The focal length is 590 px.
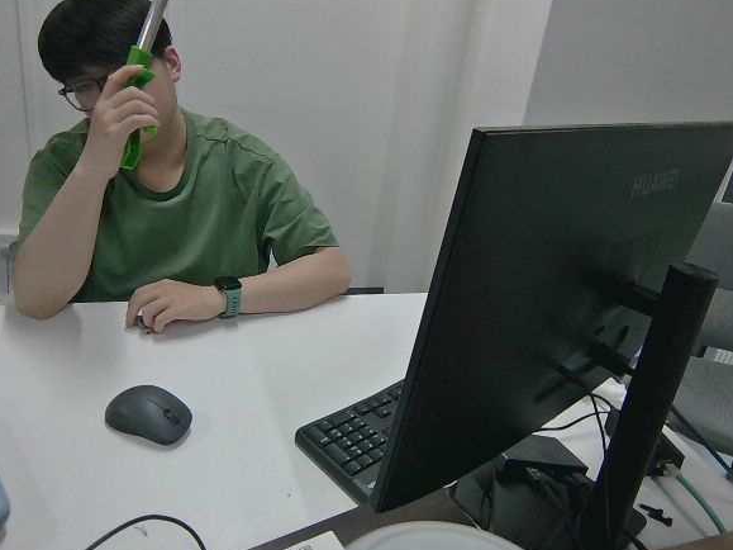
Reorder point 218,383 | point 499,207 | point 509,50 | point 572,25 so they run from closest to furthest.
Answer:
point 499,207, point 218,383, point 572,25, point 509,50

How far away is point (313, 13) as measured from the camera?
203.4cm

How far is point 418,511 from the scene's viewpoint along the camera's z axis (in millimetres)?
567

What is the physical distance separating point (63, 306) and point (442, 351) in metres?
0.73

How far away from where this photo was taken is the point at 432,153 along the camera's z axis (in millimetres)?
2094

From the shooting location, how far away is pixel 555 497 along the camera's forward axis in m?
0.63

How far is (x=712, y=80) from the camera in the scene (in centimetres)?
185.9

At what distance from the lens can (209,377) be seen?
0.83 metres

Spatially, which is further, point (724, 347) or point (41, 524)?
point (724, 347)

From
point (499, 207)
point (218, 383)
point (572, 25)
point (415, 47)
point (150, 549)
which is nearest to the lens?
point (499, 207)

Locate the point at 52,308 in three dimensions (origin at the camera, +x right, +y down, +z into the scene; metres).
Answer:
(-0.477, 0.051, 0.902)

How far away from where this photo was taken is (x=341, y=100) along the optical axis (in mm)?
2194

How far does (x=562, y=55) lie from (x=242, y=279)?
3.912 feet

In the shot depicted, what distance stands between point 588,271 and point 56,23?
2.569 ft

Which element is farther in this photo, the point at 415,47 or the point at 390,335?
the point at 415,47

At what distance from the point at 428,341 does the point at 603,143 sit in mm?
196

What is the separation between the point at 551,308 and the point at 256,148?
2.337ft

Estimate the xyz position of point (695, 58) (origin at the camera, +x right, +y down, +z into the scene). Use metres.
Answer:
(1.029, -0.676, 1.799)

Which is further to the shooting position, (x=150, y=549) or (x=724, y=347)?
(x=724, y=347)

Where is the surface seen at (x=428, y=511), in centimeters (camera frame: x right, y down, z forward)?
(6.0, 23.0, 56.9)

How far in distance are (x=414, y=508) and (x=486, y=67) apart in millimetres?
1601

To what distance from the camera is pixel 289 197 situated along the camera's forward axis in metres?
1.05

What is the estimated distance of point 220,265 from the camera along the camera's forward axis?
1.05 metres
